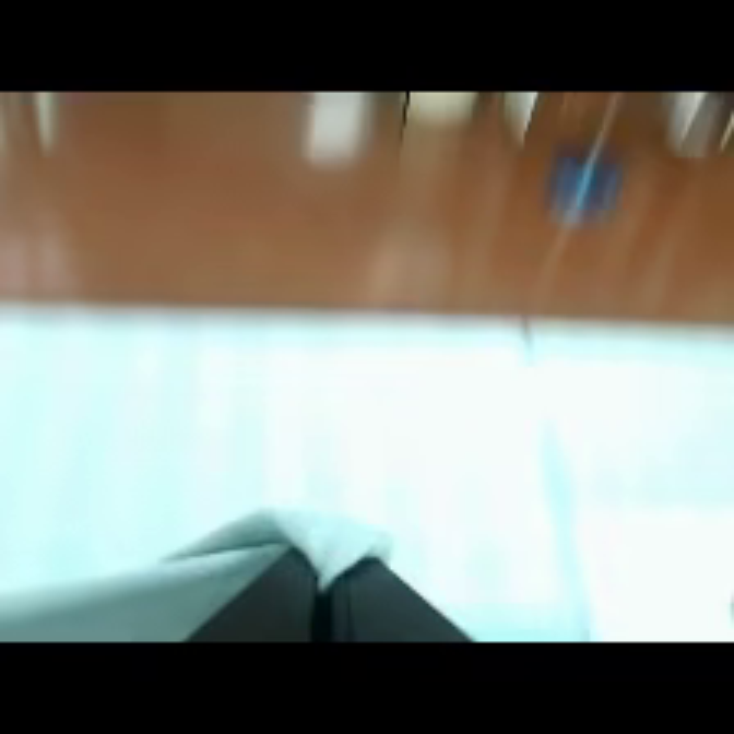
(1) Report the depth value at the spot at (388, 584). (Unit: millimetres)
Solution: 158 millimetres
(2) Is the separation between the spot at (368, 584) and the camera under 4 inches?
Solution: no
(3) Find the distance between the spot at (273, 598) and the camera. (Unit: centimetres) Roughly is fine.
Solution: 15 centimetres
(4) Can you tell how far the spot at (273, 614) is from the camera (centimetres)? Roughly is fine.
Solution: 14 centimetres
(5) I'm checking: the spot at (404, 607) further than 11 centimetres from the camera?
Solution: yes
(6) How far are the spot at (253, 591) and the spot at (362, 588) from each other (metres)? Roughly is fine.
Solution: 0.02 metres
